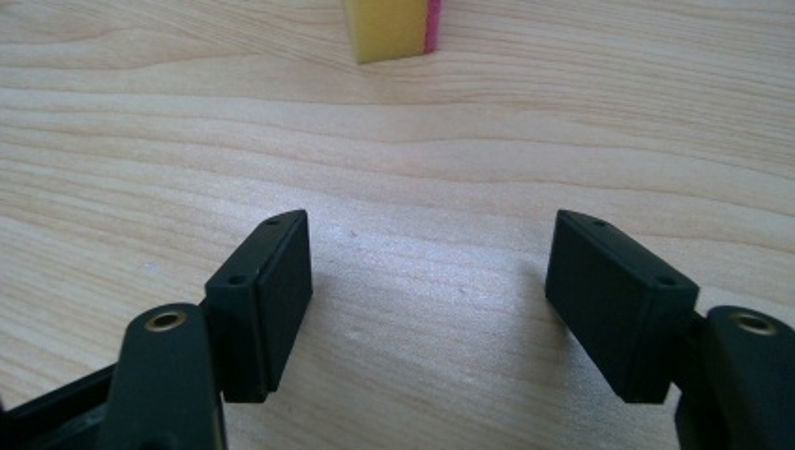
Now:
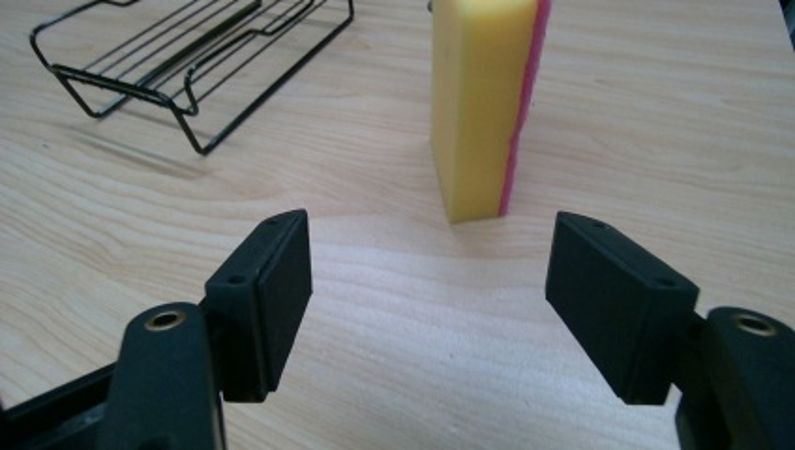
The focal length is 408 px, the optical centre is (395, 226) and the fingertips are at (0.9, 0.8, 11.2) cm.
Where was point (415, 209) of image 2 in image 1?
[308, 47]
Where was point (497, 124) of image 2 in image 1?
out of view
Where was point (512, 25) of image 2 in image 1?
out of view
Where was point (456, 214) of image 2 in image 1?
[365, 56]
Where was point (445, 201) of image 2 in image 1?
[351, 39]
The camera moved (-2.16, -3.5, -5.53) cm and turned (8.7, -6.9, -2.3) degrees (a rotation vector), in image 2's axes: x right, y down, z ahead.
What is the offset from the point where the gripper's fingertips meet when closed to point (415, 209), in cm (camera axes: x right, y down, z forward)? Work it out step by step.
Same point in image 1: (308, 47)
Lens distortion: small
With the camera's turn undone = (308, 47) rotated by (-8.7, 6.9, 2.3) degrees = (367, 117)
Parallax in y = 117 - 209 = -92 px
Pixels from centre = 117 - 226 = -109 px
Depth = (focal length · move down - pixels from centre · move ahead) / parallax = (408 · (-3.5) - (-109) · (-5.53)) / (-92) = (-1428 - 602.77) / (-92) = -2030.77 / (-92) = 22.1 cm
Right of the camera = (x - centre x) · depth / focal length = (415 - 395) · 22.1 / 408 = 1.1 cm
Down from the camera = (y - centre y) · depth / focal length = (209 - 226) · 22.1 / 408 = -0.9 cm
Offset = (right, down, depth) - fingertips = (1.1, -0.9, 22.1) - (0.9, 0.8, 11.2) = (0.2, -1.7, 10.9) cm
Between the fingers? no
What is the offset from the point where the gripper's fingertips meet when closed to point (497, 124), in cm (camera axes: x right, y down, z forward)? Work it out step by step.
Same point in image 1: out of view, so can't triangulate
Depth by eye ≈ 16.2 cm
Right of the camera = (x - centre x) · depth / focal length = (497 - 395) · 16.2 / 408 = 4.0 cm
Down from the camera = (y - centre y) · depth / focal length = (124 - 226) · 16.2 / 408 = -4.0 cm
Offset = (right, down, depth) - fingertips = (4.0, -4.0, 16.2) - (0.9, 0.8, 11.2) = (3.1, -4.8, 5.0) cm
Between the fingers? no
